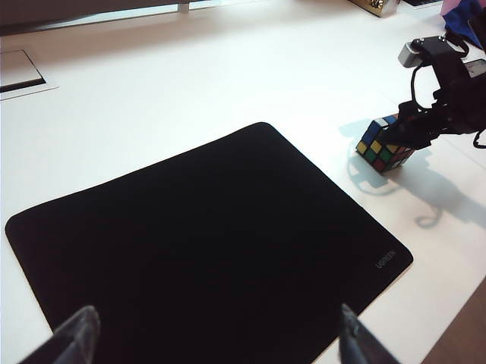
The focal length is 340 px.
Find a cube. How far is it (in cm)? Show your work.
Position in the image: (387, 157)
Endpoints: (371, 122), (393, 167)
Apparent size = √((393 - 371)² + (167 - 122)²) = 50 px
Physical size ≈ 7.8 cm
Depth = focal length · physical size / apparent size = 340 · 7.8 / 50 = 53.0 cm
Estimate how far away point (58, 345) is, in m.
0.079
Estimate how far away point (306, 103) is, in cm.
59.6
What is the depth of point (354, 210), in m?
0.453
